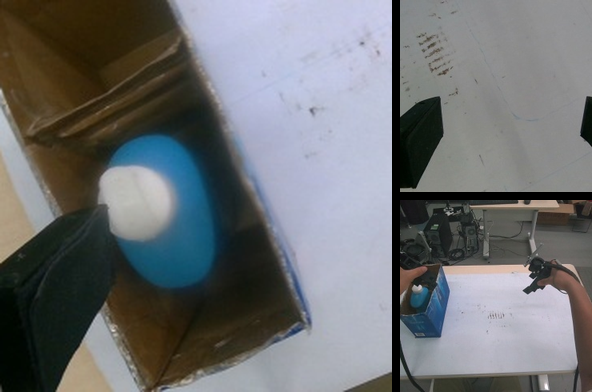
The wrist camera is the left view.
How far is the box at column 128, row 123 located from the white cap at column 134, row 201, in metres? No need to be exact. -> The distance from the box at column 128, row 123 to the white cap at column 134, row 201 is 0.12 m.
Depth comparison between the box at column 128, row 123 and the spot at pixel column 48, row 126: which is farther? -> Of the pair the box at column 128, row 123 and the spot at pixel column 48, row 126, the one farther out is the box at column 128, row 123.
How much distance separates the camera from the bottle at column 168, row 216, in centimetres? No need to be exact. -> From where the picture was taken, the bottle at column 168, row 216 is about 16 cm away.
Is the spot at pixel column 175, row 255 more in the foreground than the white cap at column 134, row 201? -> no
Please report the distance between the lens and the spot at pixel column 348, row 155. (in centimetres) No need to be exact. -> The spot at pixel column 348, row 155 sits 32 cm from the camera.
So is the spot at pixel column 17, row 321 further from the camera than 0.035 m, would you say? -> yes
